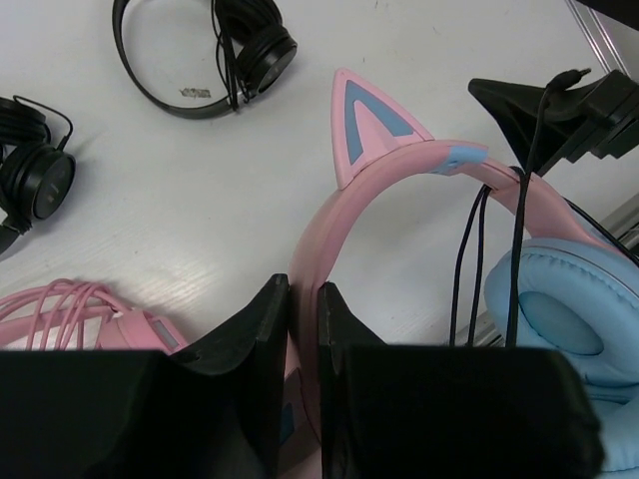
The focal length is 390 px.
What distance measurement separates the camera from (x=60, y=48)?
0.39 meters

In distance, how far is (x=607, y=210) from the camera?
1.794ft

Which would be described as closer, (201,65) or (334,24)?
(201,65)

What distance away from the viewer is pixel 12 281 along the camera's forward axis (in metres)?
0.35

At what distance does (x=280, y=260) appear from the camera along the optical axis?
421 millimetres

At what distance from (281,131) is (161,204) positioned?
15.1cm

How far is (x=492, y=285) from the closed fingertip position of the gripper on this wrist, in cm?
13.1

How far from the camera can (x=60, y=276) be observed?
365 mm

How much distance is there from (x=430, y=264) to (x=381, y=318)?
89mm

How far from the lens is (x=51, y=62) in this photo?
384 millimetres

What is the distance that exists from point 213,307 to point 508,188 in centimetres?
29.9

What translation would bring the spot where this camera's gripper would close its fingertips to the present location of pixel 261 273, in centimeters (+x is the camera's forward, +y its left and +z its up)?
(26.5, 5.5, -1.6)

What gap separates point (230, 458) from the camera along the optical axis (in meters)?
0.07

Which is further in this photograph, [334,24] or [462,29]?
[462,29]

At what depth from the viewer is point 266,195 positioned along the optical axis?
42.5cm

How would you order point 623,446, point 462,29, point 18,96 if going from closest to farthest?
point 623,446, point 18,96, point 462,29

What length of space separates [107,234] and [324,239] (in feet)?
1.03

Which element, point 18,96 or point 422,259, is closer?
point 18,96

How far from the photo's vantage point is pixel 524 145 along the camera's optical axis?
9.99 inches

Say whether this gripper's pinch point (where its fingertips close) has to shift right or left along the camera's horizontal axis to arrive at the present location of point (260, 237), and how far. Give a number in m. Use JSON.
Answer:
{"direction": "left", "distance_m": 0.057}

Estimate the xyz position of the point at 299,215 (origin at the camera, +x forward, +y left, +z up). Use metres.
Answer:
(0.432, 0.022, 0.031)

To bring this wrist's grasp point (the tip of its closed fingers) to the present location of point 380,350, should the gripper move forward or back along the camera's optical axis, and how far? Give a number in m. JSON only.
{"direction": "back", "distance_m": 0.115}

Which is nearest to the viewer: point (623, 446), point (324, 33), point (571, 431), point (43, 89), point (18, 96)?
point (571, 431)

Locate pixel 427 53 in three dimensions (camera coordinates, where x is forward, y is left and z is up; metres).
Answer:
(0.501, -0.139, 0.244)

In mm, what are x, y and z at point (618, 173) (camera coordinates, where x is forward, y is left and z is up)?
(560, -432, 101)

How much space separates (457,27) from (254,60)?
305 mm

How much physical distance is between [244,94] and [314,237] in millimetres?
302
